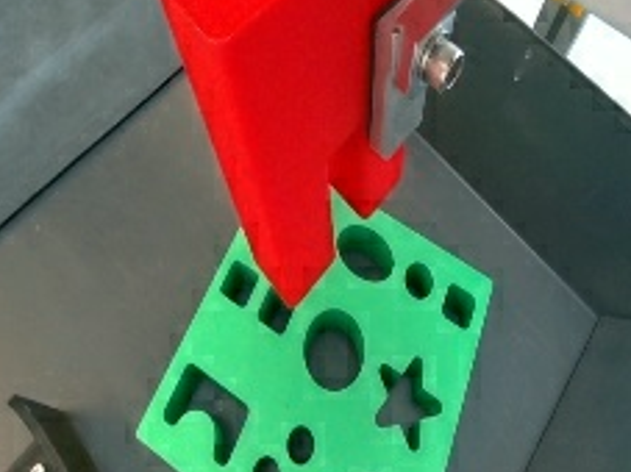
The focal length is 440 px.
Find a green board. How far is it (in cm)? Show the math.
Pixel: (279, 415)
Edges: (197, 312), (450, 439)
Apparent size = sqrt((450 - 197)^2 + (439 - 312)^2) = 283 px
True size: about 23.0 cm
Distance from the camera = focal length * true size / apparent size = 440 * 23.0 / 283 = 35.8 cm
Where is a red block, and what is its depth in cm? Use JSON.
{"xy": [271, 12], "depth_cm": 9.6}
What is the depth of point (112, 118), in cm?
49.5
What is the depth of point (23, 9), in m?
0.45
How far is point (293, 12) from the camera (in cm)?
10.0
